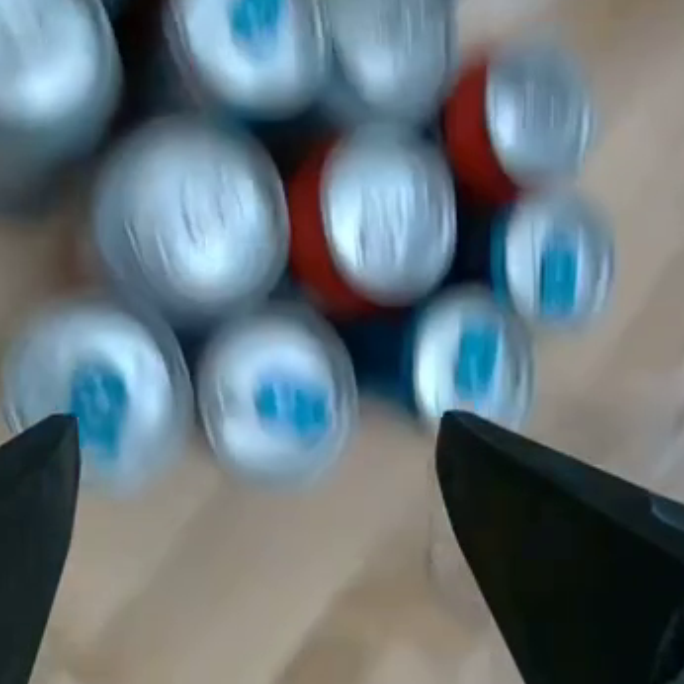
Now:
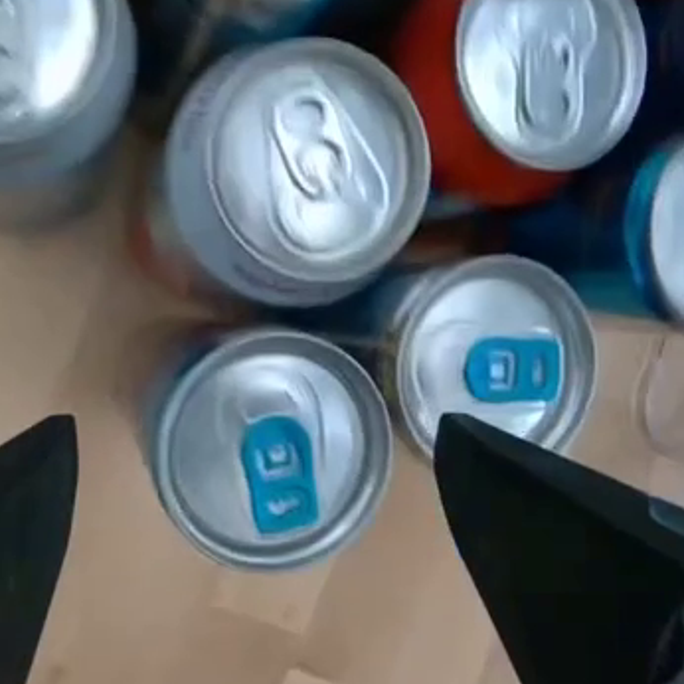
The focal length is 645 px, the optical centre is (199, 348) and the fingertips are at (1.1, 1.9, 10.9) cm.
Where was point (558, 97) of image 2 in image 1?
[389, 250]
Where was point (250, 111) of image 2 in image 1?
[172, 169]
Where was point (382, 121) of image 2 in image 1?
[261, 205]
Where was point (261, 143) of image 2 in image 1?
[173, 194]
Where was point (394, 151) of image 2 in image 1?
[263, 232]
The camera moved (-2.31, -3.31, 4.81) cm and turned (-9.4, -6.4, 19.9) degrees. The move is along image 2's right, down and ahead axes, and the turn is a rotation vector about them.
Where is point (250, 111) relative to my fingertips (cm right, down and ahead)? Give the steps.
Same point in image 1: (172, 169)
Lens distortion: small
Corrected for the turn = (172, 169) rotated by (9.4, 6.4, -19.9) degrees = (162, 60)
Disparity in x = 162 - 250 = -88 px
Pixels from centre = 162 - 199 = -37 px
Depth = (focal length * move right - pixels from centre * move ahead) / disparity = (645 * (-2.31) - (-37) * 4.81) / (-88) = (-1489.95 - (-177.97)) / (-88) = -1311.98 / (-88) = 14.9 cm
Right of the camera = (x - centre x) * depth / focal length = (250 - 199) * 14.9 / 645 = 1.2 cm
Down from the camera = (y - centre y) * depth / focal length = (111 - 348) * 14.9 / 645 = -5.5 cm
Offset = (right, down, depth) - fingertips = (1.2, -5.5, 14.9) - (1.1, 1.9, 10.9) = (0.1, -7.4, 4.0) cm
Would the fingertips close on that exact spot? no
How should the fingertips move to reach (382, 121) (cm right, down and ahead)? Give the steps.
Same point in image 1: (261, 205)
Lens distortion: small
Corrected for the turn = (261, 205) rotated by (9.4, 6.4, -19.9) degrees = (263, 61)
Disparity in x = 263 - 382 = -119 px
Pixels from centre = 263 - 199 = 64 px
Depth = (focal length * move right - pixels from centre * move ahead) / disparity = (645 * (-2.31) - 64 * 4.81) / (-119) = (-1489.95 - 307.84) / (-119) = -1797.79 / (-119) = 15.1 cm
Right of the camera = (x - centre x) * depth / focal length = (382 - 199) * 15.1 / 645 = 4.3 cm
Down from the camera = (y - centre y) * depth / focal length = (121 - 348) * 15.1 / 645 = -5.3 cm
Offset = (right, down, depth) - fingertips = (4.3, -5.3, 15.1) - (1.1, 1.9, 10.9) = (3.2, -7.2, 4.2) cm
Would the fingertips close on that exact spot? no
